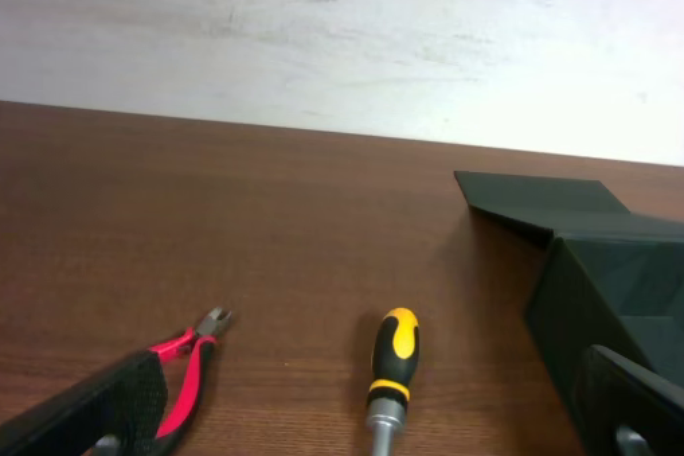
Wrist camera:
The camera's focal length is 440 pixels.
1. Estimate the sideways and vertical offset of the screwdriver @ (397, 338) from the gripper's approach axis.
Right: 1.6cm; down: 12.1cm.
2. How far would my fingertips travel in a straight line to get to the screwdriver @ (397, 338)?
Approximately 19.2cm.
